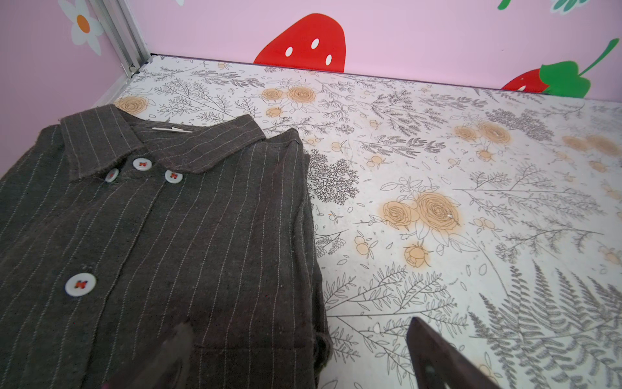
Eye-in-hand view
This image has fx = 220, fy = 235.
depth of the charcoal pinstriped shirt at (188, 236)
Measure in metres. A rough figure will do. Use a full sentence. The range from the camera to the charcoal pinstriped shirt at (188, 236) is 0.14 m.
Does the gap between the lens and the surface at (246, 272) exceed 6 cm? Yep
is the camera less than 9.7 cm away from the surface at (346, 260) Nope
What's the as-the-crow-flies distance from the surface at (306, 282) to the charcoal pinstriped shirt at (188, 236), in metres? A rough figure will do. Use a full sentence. In the real scene, the surface at (306, 282) and the charcoal pinstriped shirt at (188, 236) are separated by 0.08 m, point to point.
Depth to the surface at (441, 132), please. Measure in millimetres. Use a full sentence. The surface at (441, 132) lies at roughly 271 mm from the camera.
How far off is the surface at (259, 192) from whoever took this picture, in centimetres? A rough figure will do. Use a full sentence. The surface at (259, 192) appears at a camera distance of 17 cm.
